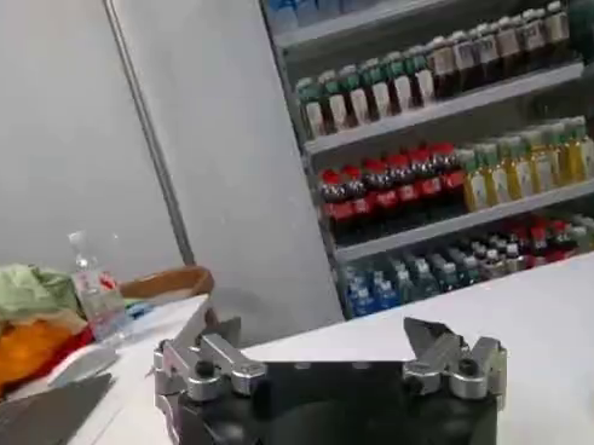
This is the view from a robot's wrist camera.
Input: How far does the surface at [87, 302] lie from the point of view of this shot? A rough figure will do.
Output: 73 centimeters, roughly.
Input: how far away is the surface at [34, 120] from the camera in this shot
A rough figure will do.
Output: 184 centimeters.
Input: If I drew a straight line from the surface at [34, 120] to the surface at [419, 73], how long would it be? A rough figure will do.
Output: 169 centimeters
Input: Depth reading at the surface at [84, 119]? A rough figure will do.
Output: Looks like 183 centimeters.
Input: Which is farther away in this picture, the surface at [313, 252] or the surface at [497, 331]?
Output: Looks like the surface at [313, 252].
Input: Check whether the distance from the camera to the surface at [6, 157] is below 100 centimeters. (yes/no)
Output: No.
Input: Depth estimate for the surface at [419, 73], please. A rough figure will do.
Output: 124 centimeters from the camera.
